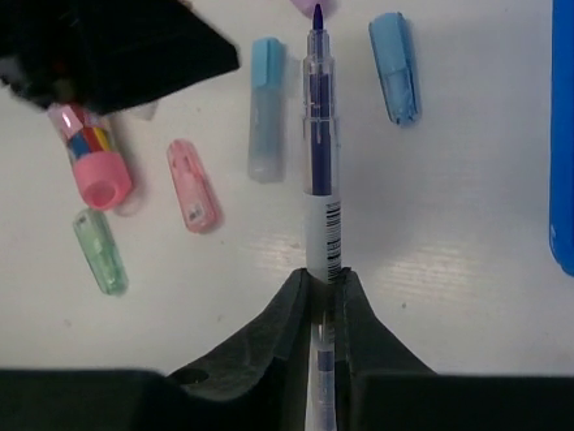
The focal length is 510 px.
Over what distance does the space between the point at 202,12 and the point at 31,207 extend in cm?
25.4

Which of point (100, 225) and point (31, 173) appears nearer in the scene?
point (100, 225)

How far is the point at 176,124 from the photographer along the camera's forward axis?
1.503ft

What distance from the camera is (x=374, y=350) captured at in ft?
0.284

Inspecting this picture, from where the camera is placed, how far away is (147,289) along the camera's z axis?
43.6cm

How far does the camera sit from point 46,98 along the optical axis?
22.3cm

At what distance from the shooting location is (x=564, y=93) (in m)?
0.225

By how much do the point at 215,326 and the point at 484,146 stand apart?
0.236m

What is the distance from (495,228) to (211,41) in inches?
7.82

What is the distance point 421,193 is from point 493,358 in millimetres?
115

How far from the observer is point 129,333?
43.7cm

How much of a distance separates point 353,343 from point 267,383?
24mm

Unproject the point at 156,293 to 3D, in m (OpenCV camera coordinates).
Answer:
(-0.105, 0.064, 0.431)

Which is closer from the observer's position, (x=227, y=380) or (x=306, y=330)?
(x=227, y=380)

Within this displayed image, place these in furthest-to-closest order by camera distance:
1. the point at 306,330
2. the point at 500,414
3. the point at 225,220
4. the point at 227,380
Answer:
the point at 225,220 > the point at 306,330 > the point at 227,380 > the point at 500,414

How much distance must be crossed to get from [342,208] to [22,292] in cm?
33.4

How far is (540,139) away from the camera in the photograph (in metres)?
0.305

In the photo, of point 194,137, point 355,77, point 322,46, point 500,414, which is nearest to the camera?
point 500,414

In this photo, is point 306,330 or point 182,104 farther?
point 182,104

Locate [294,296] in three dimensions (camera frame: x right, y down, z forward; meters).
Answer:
(0.002, 0.019, 0.121)

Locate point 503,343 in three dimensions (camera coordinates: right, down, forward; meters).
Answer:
(0.130, 0.077, 0.294)

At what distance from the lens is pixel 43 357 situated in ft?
1.577

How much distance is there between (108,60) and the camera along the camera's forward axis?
213mm
